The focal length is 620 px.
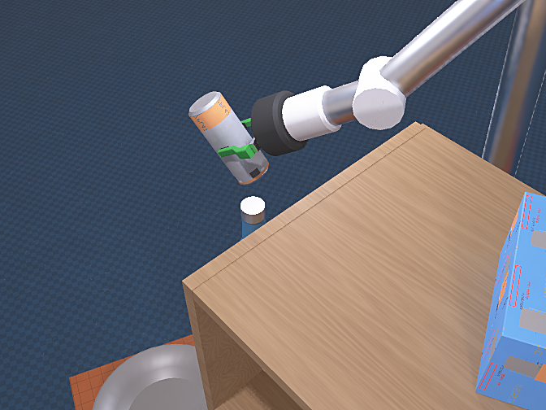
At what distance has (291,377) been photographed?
1.475ft

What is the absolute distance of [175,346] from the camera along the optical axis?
0.94 meters

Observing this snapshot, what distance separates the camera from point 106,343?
1.68m

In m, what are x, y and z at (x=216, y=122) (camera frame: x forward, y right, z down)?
(0.841, -0.076, -0.111)

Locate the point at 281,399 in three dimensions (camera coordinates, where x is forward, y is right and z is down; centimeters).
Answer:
(66.6, 0.9, 20.8)

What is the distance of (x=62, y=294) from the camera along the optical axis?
70.47 inches

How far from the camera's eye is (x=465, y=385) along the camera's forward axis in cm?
44.3

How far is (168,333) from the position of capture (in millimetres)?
1696

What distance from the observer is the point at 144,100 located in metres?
2.41

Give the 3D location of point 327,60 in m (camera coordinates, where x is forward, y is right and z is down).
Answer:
(2.580, 0.224, -0.598)

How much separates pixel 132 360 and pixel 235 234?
1.02 m

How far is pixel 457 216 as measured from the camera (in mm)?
554

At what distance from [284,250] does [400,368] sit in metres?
0.14

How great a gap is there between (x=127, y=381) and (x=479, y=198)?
1.948 feet

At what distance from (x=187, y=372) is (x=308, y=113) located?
1.421 ft

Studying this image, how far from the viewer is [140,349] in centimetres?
166.5

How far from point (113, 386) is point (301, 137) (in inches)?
17.81
